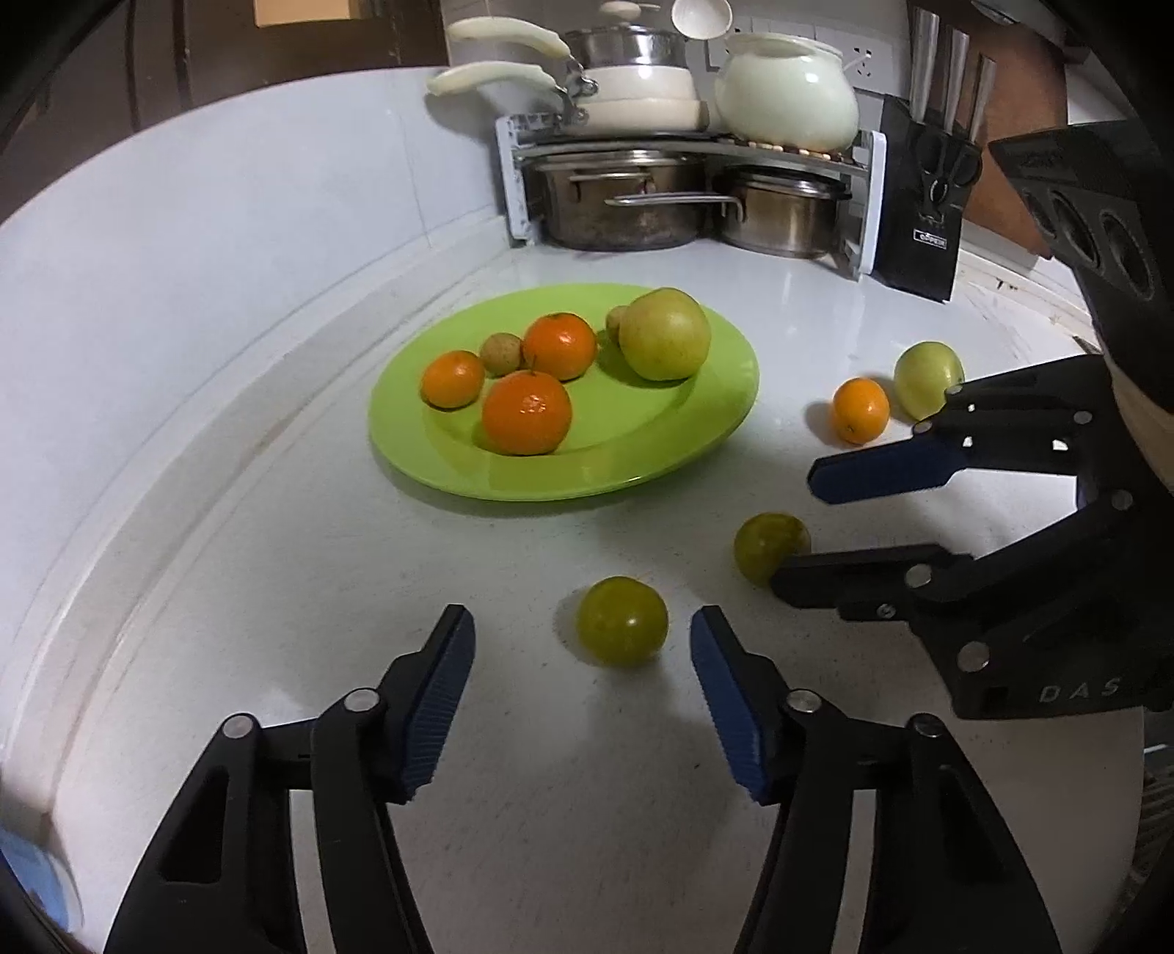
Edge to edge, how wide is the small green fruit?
roughly 2.9 centimeters
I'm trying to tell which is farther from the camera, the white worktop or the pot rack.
the pot rack
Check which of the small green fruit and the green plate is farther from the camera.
the green plate
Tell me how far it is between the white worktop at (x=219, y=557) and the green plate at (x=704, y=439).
roughly 26.2 centimeters
